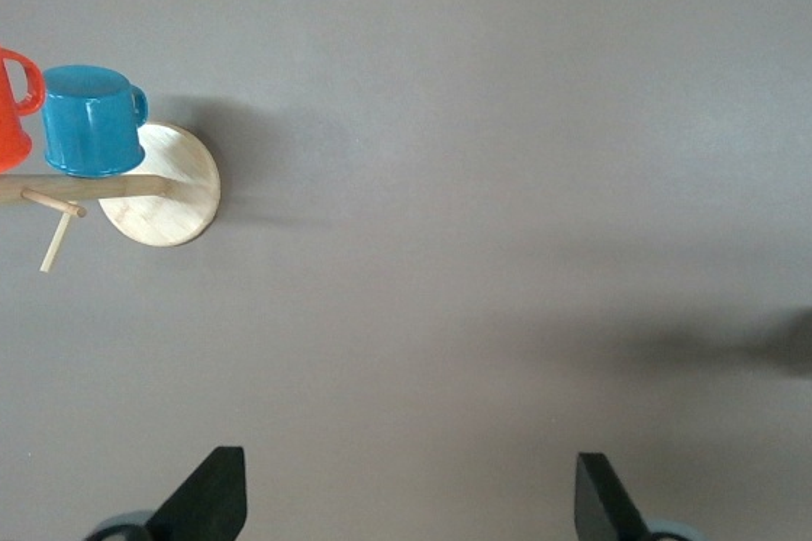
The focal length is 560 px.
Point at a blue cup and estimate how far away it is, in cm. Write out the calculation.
Location: (96, 112)
Endpoints: (94, 67), (94, 176)
Apparent span = 176 - 67 = 109 px
Actual span ≈ 8.7 cm
Depth = focal length × actual span / apparent span = 560 × 8.7 / 109 = 44.7 cm
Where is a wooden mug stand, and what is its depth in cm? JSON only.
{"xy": [163, 200], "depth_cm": 59.3}
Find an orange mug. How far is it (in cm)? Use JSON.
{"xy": [5, 145], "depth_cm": 34.0}
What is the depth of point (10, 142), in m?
0.343
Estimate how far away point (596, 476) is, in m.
0.135
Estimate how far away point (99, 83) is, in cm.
44.5
